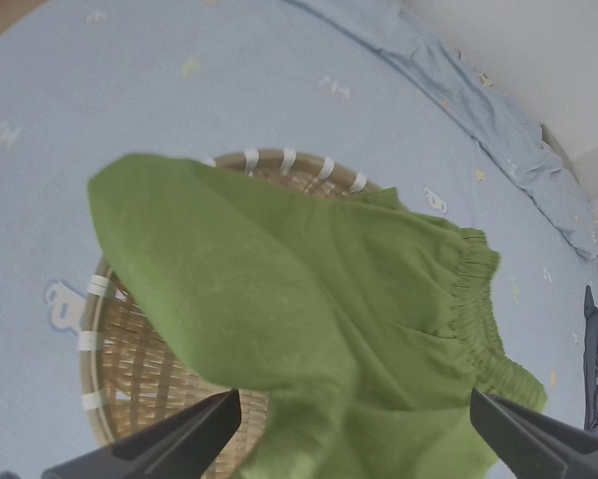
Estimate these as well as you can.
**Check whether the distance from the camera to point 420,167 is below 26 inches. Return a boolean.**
True

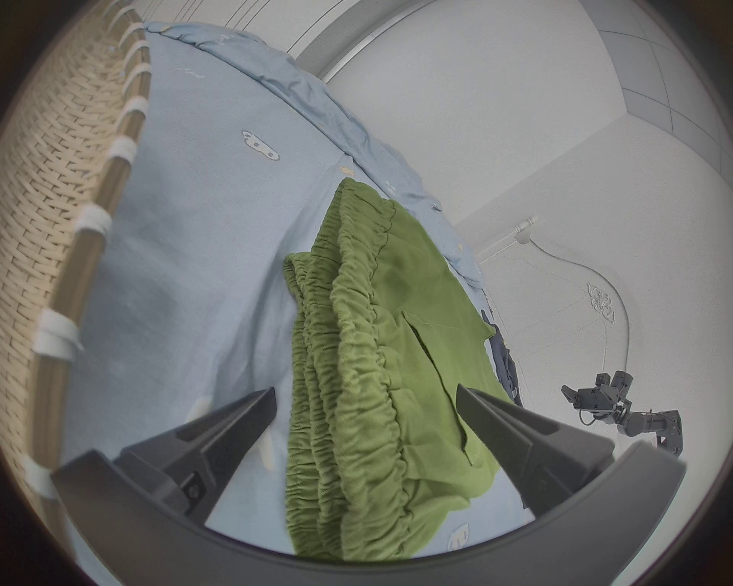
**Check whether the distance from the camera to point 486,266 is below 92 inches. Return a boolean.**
True

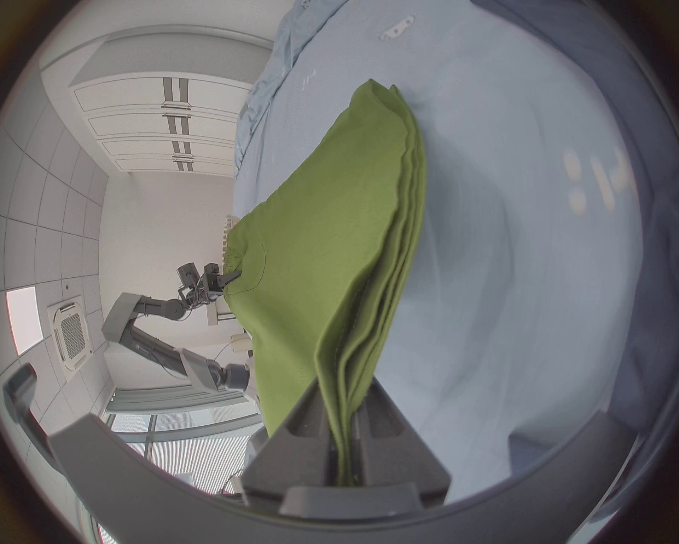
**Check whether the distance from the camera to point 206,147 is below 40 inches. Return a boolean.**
False

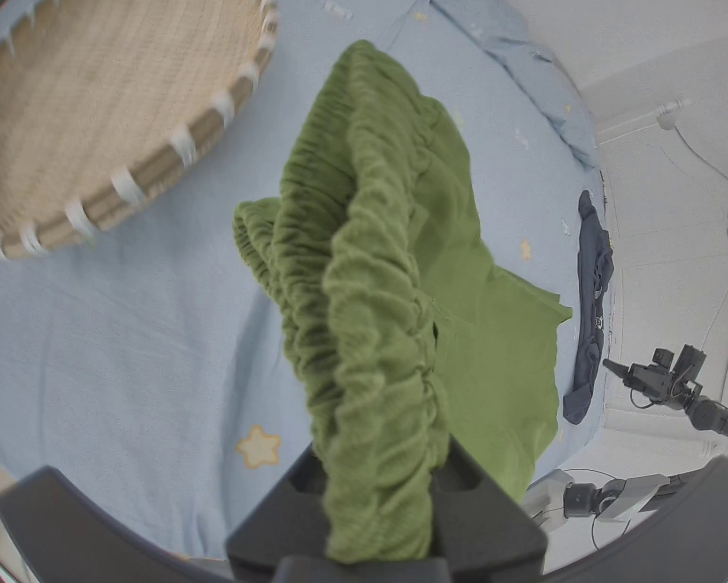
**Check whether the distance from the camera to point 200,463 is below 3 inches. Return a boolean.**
False

